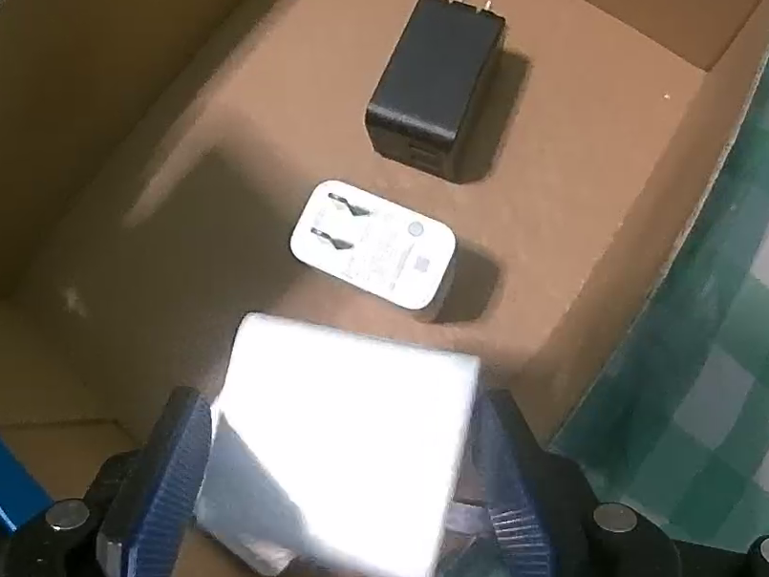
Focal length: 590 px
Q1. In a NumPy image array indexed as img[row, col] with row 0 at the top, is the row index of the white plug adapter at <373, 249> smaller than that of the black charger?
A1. no

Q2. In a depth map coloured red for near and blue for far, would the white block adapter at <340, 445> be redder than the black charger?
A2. yes

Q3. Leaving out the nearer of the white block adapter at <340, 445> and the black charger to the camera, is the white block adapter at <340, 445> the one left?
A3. no

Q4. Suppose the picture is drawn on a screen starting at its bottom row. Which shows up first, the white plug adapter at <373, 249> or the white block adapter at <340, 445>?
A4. the white block adapter

